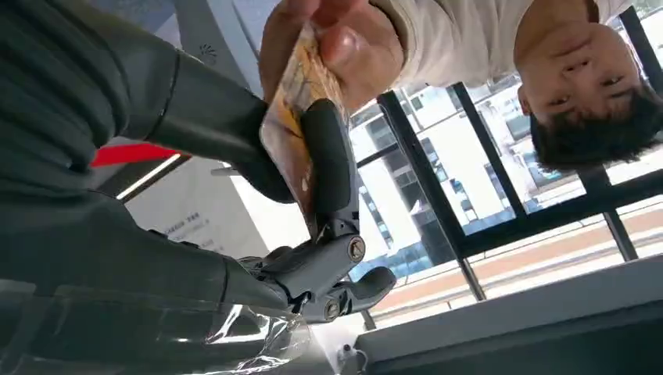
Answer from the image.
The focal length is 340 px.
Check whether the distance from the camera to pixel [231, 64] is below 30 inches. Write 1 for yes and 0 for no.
0

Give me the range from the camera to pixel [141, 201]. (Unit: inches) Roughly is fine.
That's 132 inches.

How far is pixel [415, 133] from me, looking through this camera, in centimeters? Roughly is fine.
Roughly 358 centimeters.

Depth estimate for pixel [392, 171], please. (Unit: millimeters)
Looks like 3810 millimeters.

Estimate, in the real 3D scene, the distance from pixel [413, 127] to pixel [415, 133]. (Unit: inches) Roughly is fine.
Just about 3 inches.

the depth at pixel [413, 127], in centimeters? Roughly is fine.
Estimated at 360 centimeters.

